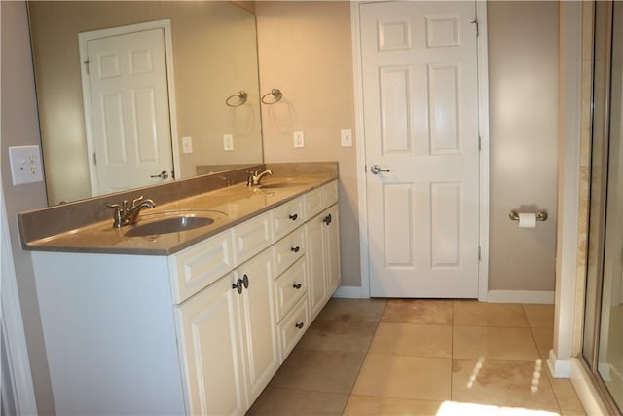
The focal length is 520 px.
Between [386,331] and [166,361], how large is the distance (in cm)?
169

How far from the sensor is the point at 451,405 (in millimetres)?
2201

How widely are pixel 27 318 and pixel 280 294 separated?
104 cm

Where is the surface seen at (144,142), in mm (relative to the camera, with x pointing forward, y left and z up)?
(2391, 763, 298)

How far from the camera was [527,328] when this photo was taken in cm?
295

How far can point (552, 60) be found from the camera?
3.08 meters

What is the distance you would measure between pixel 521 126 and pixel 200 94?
75.2 inches

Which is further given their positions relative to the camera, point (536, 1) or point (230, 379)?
point (536, 1)

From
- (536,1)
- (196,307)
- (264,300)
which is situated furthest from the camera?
(536,1)

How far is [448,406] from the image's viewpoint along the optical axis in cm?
219

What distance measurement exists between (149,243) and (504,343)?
6.68 ft

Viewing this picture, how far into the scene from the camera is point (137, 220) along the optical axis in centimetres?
202

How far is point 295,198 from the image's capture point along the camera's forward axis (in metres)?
2.62

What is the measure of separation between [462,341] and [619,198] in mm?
1225

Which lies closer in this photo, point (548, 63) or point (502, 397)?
point (502, 397)

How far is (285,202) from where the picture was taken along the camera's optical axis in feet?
8.06

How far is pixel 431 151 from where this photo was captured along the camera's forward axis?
3.31 meters

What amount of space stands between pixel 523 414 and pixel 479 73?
6.44ft

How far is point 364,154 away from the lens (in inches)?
134

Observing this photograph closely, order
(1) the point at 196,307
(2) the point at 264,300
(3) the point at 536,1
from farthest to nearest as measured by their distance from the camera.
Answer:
(3) the point at 536,1
(2) the point at 264,300
(1) the point at 196,307

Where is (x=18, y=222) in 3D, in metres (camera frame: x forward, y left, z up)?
(1.62, 0.91, -0.05)

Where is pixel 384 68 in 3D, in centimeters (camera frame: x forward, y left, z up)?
(329, -46, 88)

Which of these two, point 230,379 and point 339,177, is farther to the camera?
point 339,177
